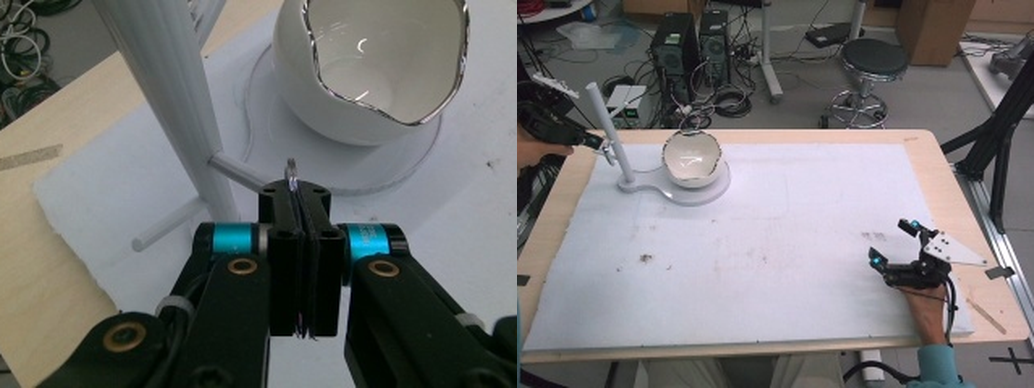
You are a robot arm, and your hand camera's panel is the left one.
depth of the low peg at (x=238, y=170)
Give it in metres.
0.133 m
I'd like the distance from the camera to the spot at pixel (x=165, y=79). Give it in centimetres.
9.3 cm
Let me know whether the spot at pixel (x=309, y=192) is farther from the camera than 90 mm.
yes
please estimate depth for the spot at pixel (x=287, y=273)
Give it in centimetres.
8.3 cm
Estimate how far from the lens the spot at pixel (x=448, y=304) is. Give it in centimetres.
6.6 cm
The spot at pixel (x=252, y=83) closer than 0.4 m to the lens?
yes
